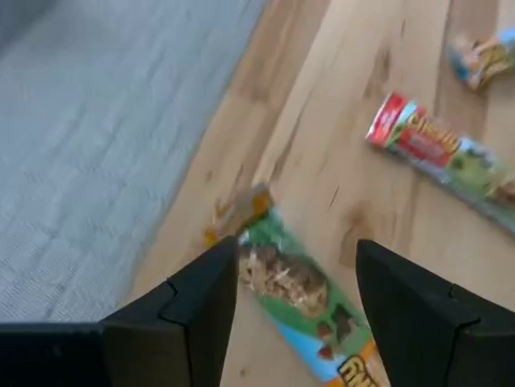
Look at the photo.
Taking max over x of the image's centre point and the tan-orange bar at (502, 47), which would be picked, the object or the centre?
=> The object.
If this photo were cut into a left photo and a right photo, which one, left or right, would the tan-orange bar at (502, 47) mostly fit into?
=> Right.
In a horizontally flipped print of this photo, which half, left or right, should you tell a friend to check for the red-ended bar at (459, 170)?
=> Left.
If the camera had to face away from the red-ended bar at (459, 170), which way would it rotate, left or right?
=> Left.
